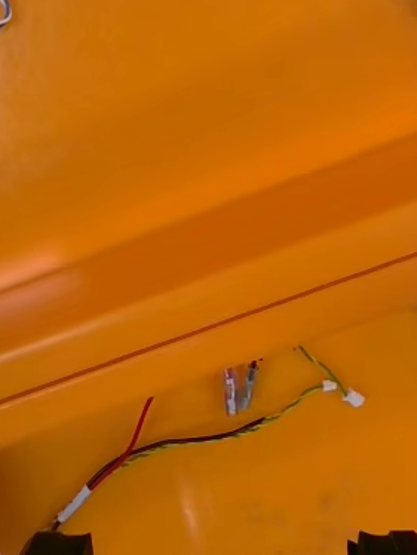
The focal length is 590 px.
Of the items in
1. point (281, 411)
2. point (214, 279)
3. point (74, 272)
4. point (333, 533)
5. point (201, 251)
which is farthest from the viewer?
point (333, 533)

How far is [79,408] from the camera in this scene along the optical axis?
0.191m

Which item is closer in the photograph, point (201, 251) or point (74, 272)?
point (201, 251)

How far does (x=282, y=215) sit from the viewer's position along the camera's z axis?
201mm

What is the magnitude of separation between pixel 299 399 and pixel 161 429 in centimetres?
6.4

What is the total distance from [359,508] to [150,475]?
0.102 m

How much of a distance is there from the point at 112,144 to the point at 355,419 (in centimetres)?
16.0

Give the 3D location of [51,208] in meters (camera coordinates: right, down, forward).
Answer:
(-0.063, -0.028, 0.235)

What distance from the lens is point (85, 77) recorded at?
0.217 m

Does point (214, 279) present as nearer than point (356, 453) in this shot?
Yes

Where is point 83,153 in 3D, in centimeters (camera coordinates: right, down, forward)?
(-4.8, -4.8, 22.7)

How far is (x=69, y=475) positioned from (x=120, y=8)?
0.673ft

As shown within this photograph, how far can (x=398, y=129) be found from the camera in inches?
8.70

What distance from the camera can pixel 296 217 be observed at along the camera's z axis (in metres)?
0.194

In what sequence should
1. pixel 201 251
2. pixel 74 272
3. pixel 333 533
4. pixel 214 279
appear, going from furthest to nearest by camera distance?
pixel 333 533 → pixel 74 272 → pixel 201 251 → pixel 214 279

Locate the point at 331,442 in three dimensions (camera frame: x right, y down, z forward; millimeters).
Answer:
(57, 76, 269)

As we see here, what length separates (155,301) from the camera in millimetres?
180

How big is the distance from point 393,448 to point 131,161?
17.5 centimetres

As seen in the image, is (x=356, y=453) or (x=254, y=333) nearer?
(x=254, y=333)

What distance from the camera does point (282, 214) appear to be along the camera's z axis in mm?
203

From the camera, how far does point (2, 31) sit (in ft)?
0.696

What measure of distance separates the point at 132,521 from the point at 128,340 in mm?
143

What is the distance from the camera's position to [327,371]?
256mm
